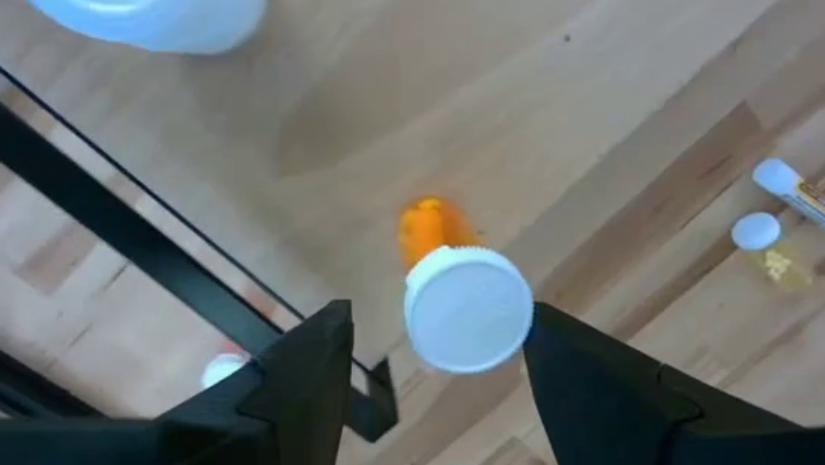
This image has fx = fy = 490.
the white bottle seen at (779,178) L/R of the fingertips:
right
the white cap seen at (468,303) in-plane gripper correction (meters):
right 0.003, then up 0.009
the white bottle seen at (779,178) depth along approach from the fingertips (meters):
0.214
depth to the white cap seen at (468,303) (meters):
0.100
